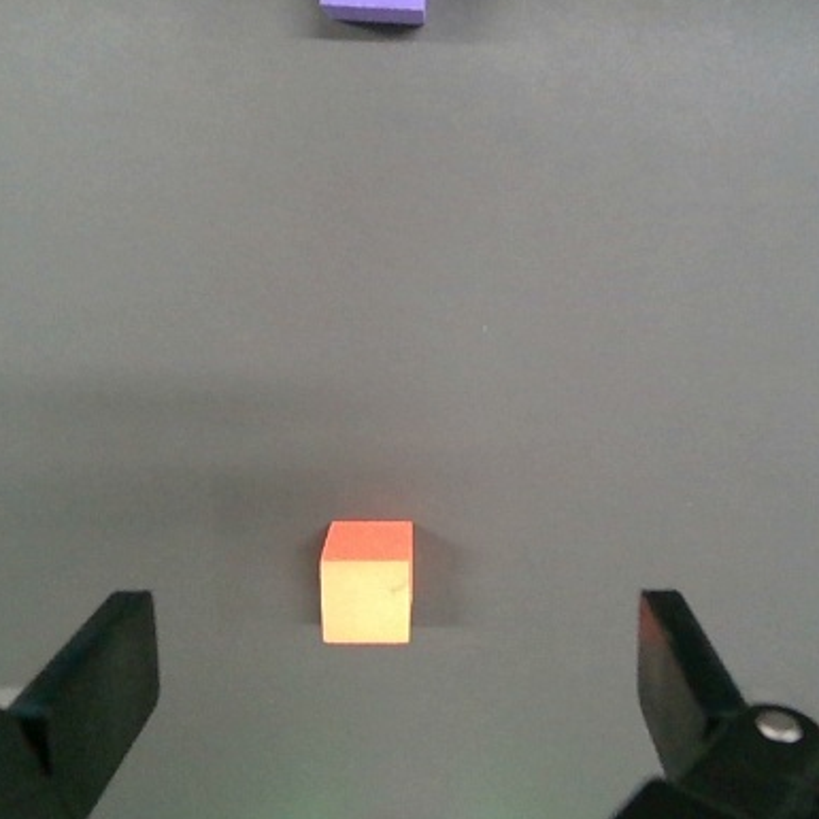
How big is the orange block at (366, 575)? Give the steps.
Actual size: about 8.4 cm
Endpoints: (366, 522), (366, 643)
Size in the image = 643 - 522 = 121 px
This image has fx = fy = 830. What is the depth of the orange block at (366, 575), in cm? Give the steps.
Depth = focal length * actual size / size in the image = 830 * 8.4 / 121 = 57.6 cm
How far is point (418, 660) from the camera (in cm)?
64.2
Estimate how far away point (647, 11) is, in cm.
54.0
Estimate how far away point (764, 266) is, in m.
0.58
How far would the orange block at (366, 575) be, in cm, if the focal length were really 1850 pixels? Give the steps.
Depth = focal length * actual size / size in the image = 1850 * 8.4 / 121 = 128.4 cm
